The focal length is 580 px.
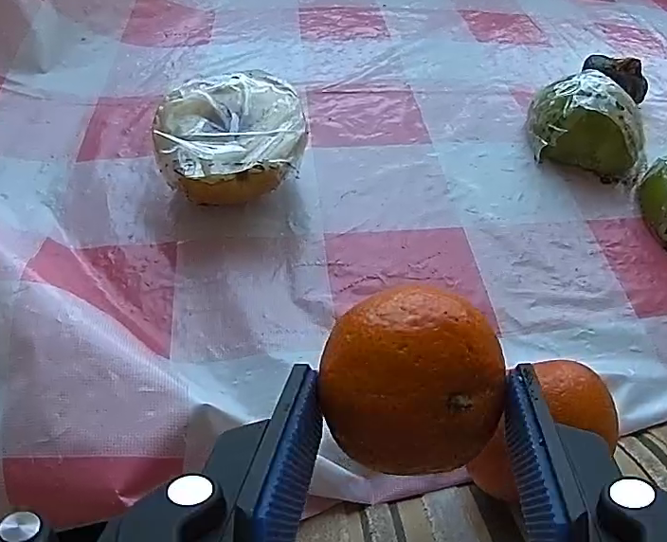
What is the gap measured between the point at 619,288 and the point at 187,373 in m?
0.167

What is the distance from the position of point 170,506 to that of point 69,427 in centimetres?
8.3

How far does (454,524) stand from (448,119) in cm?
20.5

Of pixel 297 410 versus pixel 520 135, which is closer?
pixel 297 410

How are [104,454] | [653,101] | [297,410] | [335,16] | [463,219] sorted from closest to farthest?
[297,410], [104,454], [463,219], [653,101], [335,16]

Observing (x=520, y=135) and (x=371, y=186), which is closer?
(x=371, y=186)

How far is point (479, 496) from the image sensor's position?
0.155 metres

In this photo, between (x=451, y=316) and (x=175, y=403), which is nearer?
(x=451, y=316)

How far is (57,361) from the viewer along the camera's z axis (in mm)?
153

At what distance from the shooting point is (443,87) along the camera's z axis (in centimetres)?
31.1

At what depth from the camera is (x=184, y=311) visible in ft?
0.670

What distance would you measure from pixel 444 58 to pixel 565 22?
13.7 centimetres

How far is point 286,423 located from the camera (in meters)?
0.100

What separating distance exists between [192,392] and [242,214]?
9.8 centimetres

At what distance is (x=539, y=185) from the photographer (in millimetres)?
256

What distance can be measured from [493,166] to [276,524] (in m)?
0.219

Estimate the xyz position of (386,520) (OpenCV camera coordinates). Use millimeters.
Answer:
(13, 70, 154)

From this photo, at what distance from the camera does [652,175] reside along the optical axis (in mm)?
240

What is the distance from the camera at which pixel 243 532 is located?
2.95 inches

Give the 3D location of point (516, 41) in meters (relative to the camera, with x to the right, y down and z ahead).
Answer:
(0.121, -0.156, 0.360)

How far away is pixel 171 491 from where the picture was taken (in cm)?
7.8

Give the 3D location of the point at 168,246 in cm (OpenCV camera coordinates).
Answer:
(-6.5, -0.9, 22.4)

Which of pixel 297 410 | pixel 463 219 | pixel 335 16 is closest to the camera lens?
pixel 297 410
